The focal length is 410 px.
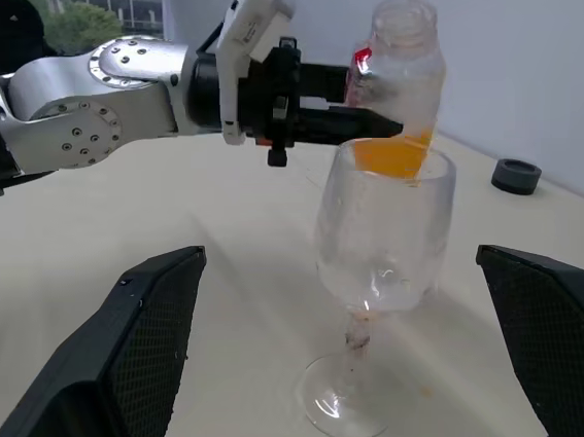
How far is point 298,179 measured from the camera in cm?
57.7

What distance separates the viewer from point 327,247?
0.200 meters

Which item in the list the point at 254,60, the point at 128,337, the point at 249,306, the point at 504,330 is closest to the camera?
the point at 128,337

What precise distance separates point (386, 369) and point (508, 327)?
0.229 meters

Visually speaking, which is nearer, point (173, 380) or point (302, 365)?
point (173, 380)

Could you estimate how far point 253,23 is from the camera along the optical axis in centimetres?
21.9

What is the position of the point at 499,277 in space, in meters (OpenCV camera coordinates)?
(0.049, 0.014, 0.093)

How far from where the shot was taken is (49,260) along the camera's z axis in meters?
0.375

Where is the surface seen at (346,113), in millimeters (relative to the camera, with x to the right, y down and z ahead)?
(36, -69, 266)

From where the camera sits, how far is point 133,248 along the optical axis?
0.403m

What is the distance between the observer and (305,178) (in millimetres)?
583

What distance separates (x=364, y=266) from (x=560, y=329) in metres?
0.123

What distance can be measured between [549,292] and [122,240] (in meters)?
0.405

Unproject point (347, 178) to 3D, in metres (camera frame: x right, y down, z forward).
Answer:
(0.025, -0.018, 0.181)

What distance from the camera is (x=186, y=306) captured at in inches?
3.55

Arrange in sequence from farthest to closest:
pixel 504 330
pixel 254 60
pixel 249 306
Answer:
pixel 249 306
pixel 254 60
pixel 504 330

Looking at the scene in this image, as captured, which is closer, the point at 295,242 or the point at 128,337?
the point at 128,337

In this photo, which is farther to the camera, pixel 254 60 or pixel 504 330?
pixel 254 60

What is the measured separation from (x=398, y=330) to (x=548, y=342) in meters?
0.273

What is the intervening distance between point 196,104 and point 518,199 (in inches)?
20.08

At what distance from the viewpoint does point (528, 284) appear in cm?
8.1

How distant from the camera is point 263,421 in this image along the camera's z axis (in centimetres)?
25.7

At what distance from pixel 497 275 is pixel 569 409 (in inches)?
1.28
